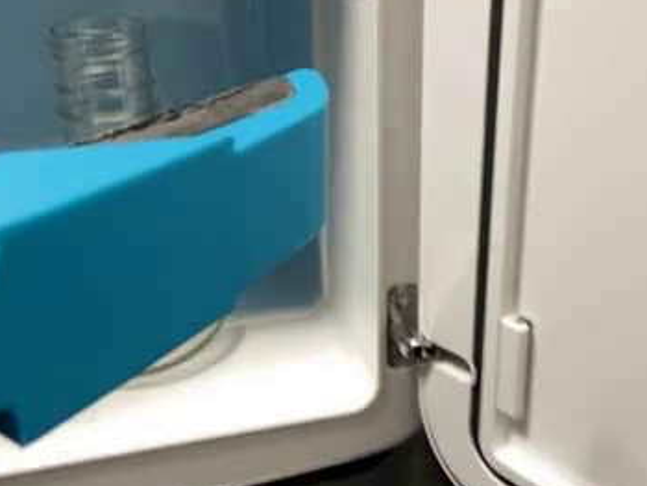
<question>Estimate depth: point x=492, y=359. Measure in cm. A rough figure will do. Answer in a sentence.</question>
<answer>Point x=492, y=359 is at a depth of 26 centimetres.</answer>
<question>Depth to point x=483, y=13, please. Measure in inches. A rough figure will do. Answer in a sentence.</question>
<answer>Point x=483, y=13 sits 9 inches from the camera.</answer>
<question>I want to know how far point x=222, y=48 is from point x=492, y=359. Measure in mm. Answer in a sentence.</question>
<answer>Point x=492, y=359 lies at a distance from point x=222, y=48 of about 265 millimetres.</answer>
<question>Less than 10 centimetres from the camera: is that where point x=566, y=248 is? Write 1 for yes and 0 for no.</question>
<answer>0</answer>
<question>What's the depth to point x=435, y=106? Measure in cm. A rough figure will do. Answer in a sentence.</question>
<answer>From the lens, point x=435, y=106 is about 26 centimetres away.</answer>
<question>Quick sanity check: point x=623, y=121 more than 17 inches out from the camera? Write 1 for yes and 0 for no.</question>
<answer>0</answer>
